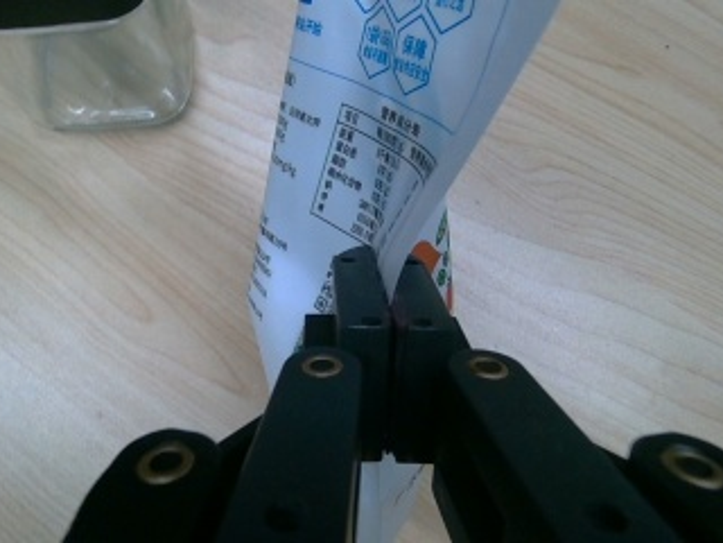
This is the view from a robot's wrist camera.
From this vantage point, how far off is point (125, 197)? About 8.1 in.
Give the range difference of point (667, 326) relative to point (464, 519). Roughly 5.8 in.
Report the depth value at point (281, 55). It's roughly 9.1 in from the lens.
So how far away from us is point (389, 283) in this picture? 3.8 in from the camera.
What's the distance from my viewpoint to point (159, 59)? Around 7.4 in.
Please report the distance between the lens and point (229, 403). 7.5 in, roughly.
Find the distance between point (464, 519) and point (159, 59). roughly 7.6 in
